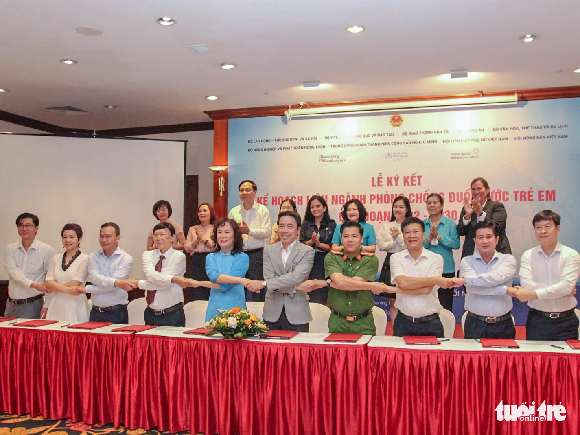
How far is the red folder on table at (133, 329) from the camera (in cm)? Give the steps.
Endpoints: (112, 329), (152, 328)
True span ≈ 27.6 cm
Span in pixels = √((152 - 112)² + (329 - 328)²) = 40 px
Focal length ≈ 520 px
Distance from the camera = focal length × true span / span in pixels = 520 × 27.6 / 40 = 358.8 cm
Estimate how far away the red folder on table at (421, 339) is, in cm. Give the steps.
Endpoints: (403, 340), (439, 340)
True span ≈ 21.3 cm
Span in pixels = 439 - 403 = 36 px
Distance from the camera = focal length × true span / span in pixels = 520 × 21.3 / 36 = 307.7 cm
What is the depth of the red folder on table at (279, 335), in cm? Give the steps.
Endpoints: (260, 334), (295, 335)
True span ≈ 22.6 cm
Span in pixels = √((295 - 260)² + (335 - 334)²) = 35 px
Distance from the camera = focal length × true span / span in pixels = 520 × 22.6 / 35 = 335.8 cm
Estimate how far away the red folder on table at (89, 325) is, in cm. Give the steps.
Endpoints: (68, 325), (108, 325)
True span ≈ 29.1 cm
Span in pixels = 108 - 68 = 40 px
Distance from the camera = focal length × true span / span in pixels = 520 × 29.1 / 40 = 378.3 cm
